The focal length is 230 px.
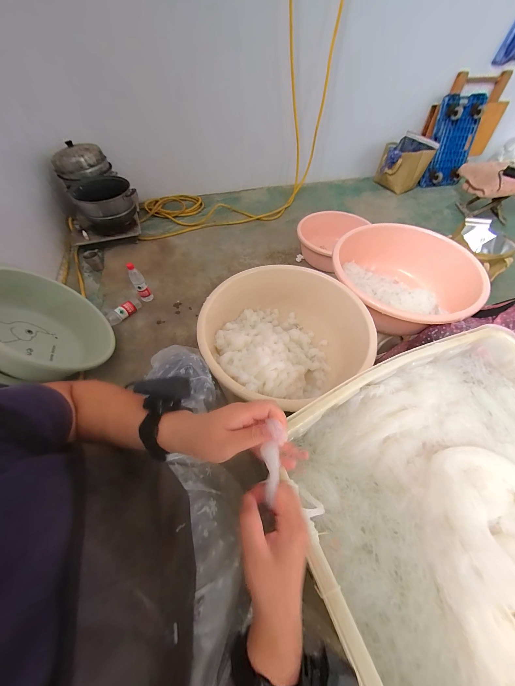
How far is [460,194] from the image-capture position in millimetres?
1769

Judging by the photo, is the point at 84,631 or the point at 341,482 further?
the point at 341,482

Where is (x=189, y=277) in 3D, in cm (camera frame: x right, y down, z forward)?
(-39.5, -38.0, 133.5)

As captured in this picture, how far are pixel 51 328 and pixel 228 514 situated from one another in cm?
102.6

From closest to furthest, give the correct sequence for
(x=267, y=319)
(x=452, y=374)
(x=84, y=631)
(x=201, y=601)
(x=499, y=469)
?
1. (x=84, y=631)
2. (x=201, y=601)
3. (x=499, y=469)
4. (x=452, y=374)
5. (x=267, y=319)

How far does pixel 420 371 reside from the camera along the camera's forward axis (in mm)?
572

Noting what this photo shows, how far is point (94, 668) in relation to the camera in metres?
0.146

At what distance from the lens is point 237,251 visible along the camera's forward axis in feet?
4.753

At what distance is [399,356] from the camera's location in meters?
0.539

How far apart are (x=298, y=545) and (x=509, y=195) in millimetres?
2394

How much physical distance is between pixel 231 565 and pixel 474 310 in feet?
2.726

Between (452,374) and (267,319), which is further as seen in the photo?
(267,319)

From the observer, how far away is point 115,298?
4.122 ft

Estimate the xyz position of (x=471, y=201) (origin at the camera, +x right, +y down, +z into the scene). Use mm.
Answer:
(1613, -1066, 1736)

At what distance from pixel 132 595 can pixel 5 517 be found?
11.3cm

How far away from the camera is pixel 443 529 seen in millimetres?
407

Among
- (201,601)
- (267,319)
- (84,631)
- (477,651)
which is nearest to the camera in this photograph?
(84,631)

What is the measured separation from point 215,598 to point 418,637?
0.317m

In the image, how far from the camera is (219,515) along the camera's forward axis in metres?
0.419

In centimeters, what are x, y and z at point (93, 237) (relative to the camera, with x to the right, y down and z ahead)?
(-96.7, -62.4, 135.6)

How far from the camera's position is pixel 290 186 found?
1.973 meters

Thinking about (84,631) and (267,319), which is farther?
(267,319)

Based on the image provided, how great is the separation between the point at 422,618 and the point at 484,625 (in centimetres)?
8.6
